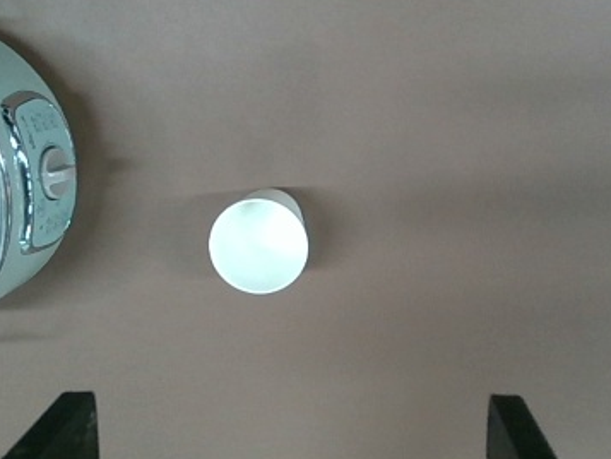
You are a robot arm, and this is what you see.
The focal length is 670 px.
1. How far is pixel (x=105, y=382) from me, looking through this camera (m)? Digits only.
0.656
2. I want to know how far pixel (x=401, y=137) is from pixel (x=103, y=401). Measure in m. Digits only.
0.381
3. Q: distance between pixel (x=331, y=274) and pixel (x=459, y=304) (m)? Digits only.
0.121
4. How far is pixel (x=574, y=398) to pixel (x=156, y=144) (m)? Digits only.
0.455
